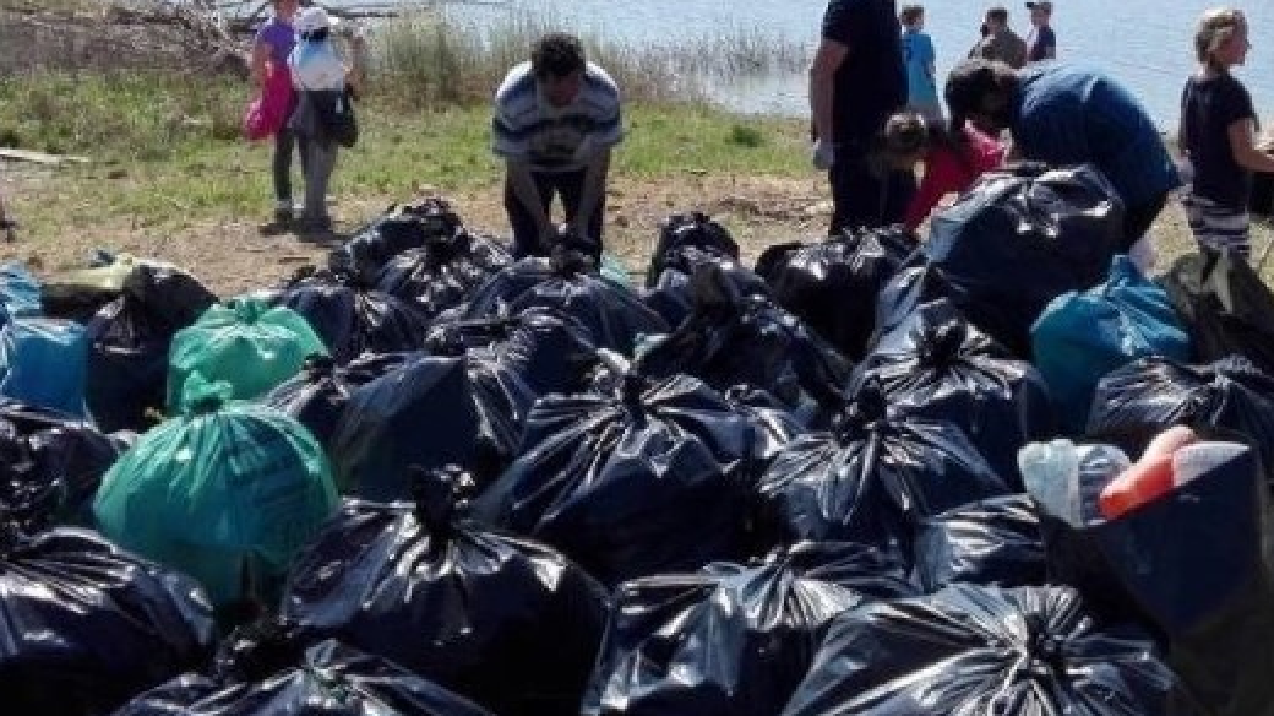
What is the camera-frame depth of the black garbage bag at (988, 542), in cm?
347.5
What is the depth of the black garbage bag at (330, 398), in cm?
468.8
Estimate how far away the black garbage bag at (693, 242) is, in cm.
640.2
